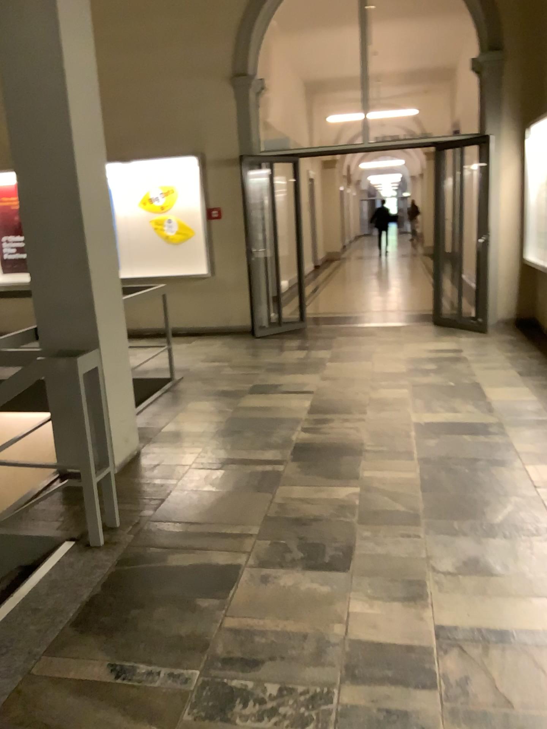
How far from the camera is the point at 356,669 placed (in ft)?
6.51

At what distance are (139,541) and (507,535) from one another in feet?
5.45

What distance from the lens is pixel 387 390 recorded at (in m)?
4.94

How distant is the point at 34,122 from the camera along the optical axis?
324 cm

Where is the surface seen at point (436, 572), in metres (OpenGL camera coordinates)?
(0.65, -0.84, -2.47)

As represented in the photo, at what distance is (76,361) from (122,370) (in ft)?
3.64

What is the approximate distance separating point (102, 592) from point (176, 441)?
1.73m

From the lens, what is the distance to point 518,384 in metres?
4.88

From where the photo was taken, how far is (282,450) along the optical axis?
12.7 feet

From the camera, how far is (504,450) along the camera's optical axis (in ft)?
12.0

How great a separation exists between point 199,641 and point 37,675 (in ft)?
1.77

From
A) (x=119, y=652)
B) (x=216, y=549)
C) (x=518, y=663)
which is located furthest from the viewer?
(x=216, y=549)

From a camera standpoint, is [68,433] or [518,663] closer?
[518,663]

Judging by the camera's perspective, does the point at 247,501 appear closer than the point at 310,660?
No

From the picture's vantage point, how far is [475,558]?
2561 mm

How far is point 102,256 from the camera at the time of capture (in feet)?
12.0

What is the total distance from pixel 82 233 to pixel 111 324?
0.61m

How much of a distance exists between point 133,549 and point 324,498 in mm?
989

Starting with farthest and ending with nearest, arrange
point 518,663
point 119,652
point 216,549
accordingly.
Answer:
1. point 216,549
2. point 119,652
3. point 518,663

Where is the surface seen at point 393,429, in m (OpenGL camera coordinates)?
(0.79, -0.45, -4.09)

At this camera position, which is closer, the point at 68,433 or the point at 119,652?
the point at 119,652

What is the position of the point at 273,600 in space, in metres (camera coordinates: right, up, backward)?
(0.00, -0.91, -2.36)

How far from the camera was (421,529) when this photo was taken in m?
2.81
